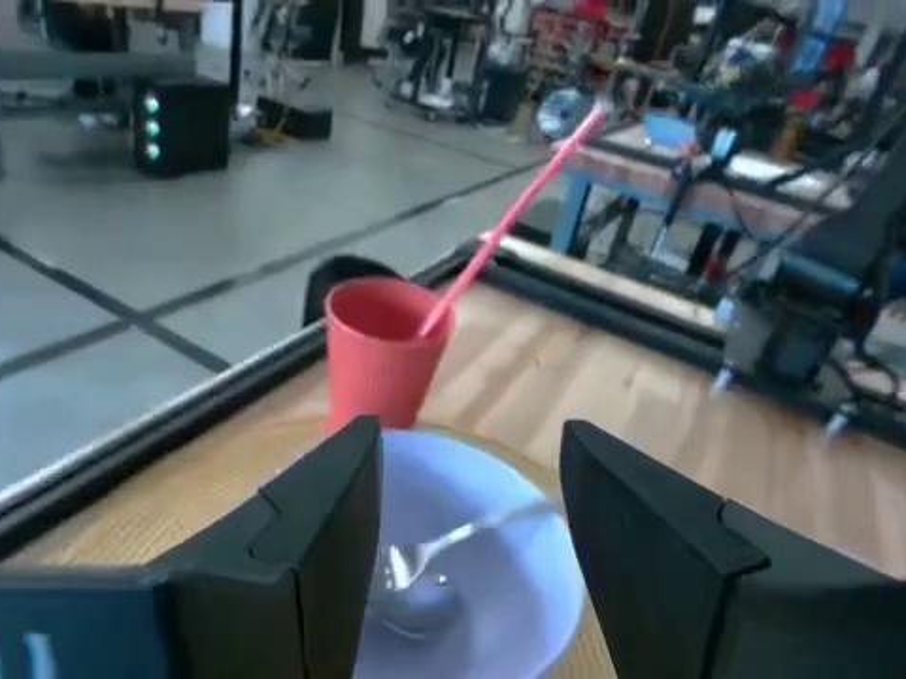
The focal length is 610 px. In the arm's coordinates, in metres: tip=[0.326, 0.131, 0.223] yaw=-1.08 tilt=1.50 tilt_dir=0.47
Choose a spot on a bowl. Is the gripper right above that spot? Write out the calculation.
Bowl: at (463, 547)
Where the gripper would land: below the image
Gap right in the image ≈ 0.043 m
Gap up in the image ≈ 0.178 m
Image right, in the arm's axes = (cos(yaw), sin(yaw)) = (cos(-1.08), sin(-1.08)) = (0.471, -0.882)
Image up, in the arm's axes = (-sin(yaw), cos(yaw)) = (0.882, 0.471)
Move = gap right * image right + gap up * image up = 0.043 * (0.471, -0.882) + 0.178 * (0.882, 0.471) = (0.177, 0.046) m
New position = tip + move = (0.326, 0.131) + (0.177, 0.046) = (0.503, 0.177) m
Distance to move = sqrt(0.177^2 + 0.046^2) = 0.183 m
Lined up (within 0.02 m)? 0.183 >= 0.02, so no
